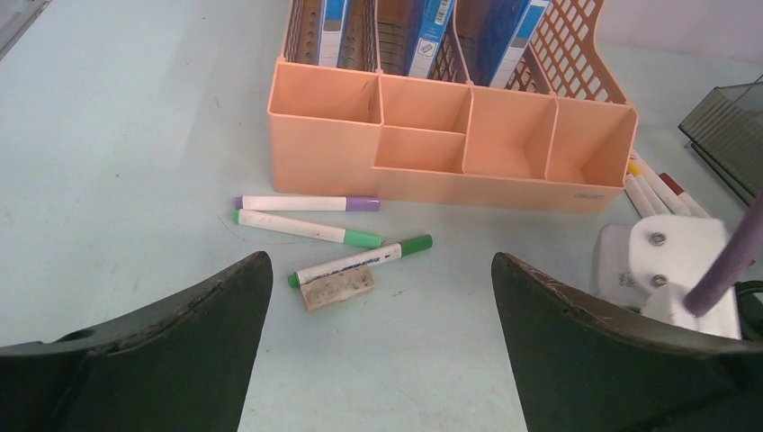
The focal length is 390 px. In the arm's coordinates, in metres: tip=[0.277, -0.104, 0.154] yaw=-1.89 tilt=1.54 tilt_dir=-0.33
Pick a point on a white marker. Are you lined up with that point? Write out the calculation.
White marker: pixel (250, 218)
Where the gripper would land if lowered vertically: (343, 371)
Offset right in the image: about -0.082 m
Offset up in the image: about 0.112 m
Image right, in the arm's axes = (cos(yaw), sin(yaw)) = (cos(-1.89), sin(-1.89)) = (-0.314, -0.949)
Image up, in the arm's axes = (-sin(yaw), cos(yaw)) = (0.949, -0.314)
Move = offset right * image right + offset up * image up = -0.082 * (-0.314, -0.949) + 0.112 * (0.949, -0.314) = (0.132, 0.043) m
Target = tip + move = (0.277, -0.104) + (0.132, 0.043) = (0.409, -0.061) m
Length of the move = sqrt(0.132^2 + 0.043^2) = 0.139 m
Lined up (within 0.02 m)? 0.139 >= 0.02, so no
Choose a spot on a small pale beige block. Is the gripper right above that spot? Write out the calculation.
Small pale beige block: pixel (329, 290)
Where the gripper would land if lowered vertically: (343, 371)
Offset right in the image: about -0.014 m
Offset up in the image: about 0.054 m
Image right, in the arm's axes = (cos(yaw), sin(yaw)) = (cos(-1.89), sin(-1.89)) = (-0.314, -0.949)
Image up, in the arm's axes = (-sin(yaw), cos(yaw)) = (0.949, -0.314)
Move = offset right * image right + offset up * image up = -0.014 * (-0.314, -0.949) + 0.054 * (0.949, -0.314) = (0.056, -0.004) m
Target = tip + move = (0.277, -0.104) + (0.056, -0.004) = (0.333, -0.108) m
Length of the move = sqrt(0.056^2 + (-0.004)^2) = 0.056 m
Lined up (within 0.02 m)? 0.056 >= 0.02, so no
